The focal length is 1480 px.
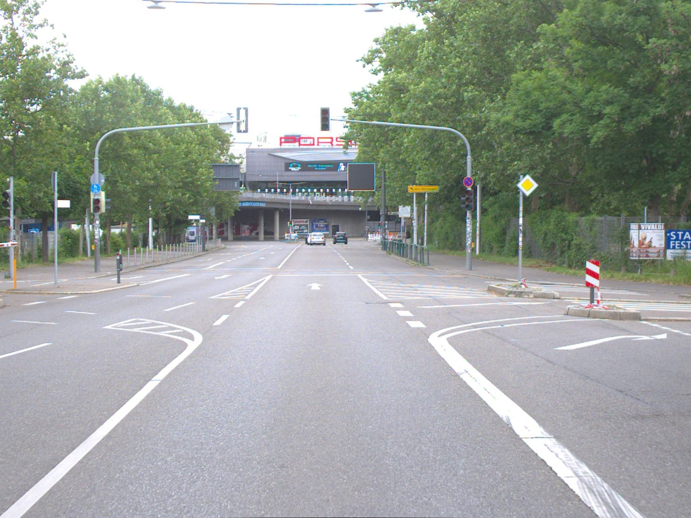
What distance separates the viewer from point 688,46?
4664 cm

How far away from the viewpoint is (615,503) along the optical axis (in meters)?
8.41

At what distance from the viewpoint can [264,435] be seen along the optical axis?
36.2 feet

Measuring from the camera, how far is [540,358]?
18167 millimetres

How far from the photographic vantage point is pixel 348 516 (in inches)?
316

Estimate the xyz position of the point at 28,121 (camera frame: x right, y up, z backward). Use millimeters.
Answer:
(-13565, 5858, -63203)

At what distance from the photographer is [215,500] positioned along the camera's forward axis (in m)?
8.48

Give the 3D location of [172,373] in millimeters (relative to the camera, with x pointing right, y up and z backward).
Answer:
(-1831, -1209, -15681)

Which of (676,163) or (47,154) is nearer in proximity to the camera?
(676,163)

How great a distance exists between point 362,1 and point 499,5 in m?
24.7

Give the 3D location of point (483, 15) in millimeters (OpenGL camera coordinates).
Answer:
(6103, 10695, -65343)

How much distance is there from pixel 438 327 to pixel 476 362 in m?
6.15

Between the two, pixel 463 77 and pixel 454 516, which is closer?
pixel 454 516

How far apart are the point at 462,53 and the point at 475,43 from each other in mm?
2864

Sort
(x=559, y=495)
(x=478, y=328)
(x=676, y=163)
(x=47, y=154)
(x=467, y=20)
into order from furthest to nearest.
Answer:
(x=467, y=20) > (x=47, y=154) > (x=676, y=163) > (x=478, y=328) > (x=559, y=495)

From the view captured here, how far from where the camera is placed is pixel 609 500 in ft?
27.8

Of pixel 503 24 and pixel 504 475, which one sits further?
pixel 503 24

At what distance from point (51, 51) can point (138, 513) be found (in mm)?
56045

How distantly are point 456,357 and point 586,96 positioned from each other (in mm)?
31622

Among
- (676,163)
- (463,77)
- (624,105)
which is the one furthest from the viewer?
(463,77)

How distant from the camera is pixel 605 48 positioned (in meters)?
49.6

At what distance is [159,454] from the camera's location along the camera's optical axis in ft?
33.3

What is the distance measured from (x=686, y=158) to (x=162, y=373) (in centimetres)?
3795
